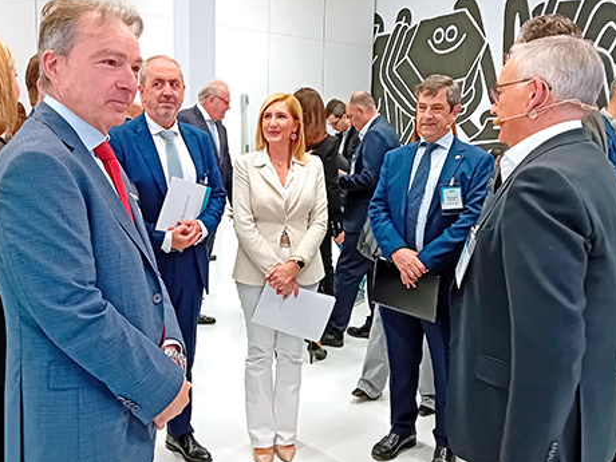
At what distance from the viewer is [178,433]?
274 centimetres

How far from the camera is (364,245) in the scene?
9.84 ft

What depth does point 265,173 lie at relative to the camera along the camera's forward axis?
2703mm

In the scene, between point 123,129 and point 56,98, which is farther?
point 123,129

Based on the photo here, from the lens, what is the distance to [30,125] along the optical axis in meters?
1.20

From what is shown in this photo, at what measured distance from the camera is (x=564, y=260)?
48.4 inches

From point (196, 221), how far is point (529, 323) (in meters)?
1.58

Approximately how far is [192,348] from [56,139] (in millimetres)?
1655

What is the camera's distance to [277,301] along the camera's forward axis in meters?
2.65

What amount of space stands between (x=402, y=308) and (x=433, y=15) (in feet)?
25.5

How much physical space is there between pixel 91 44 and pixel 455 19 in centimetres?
857

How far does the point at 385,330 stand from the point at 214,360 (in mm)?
1538

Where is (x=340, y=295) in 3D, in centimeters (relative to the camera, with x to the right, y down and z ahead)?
(24, 48, 430)

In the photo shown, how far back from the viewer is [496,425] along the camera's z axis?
1.42 metres

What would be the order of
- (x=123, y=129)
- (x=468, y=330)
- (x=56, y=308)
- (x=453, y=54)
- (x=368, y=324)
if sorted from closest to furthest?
(x=56, y=308) → (x=468, y=330) → (x=123, y=129) → (x=368, y=324) → (x=453, y=54)

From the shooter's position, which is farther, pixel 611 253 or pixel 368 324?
pixel 368 324

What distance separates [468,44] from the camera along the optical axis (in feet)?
28.5

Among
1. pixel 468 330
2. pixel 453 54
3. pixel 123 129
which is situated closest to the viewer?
pixel 468 330

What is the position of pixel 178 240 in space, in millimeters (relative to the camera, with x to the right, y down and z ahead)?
(-542, 39, 2413)

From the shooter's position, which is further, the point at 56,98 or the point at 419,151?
the point at 419,151

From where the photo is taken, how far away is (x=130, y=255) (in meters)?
1.26

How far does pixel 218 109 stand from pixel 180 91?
7.17ft

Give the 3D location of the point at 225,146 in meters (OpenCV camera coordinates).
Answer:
(-0.71, -0.73, 4.95)
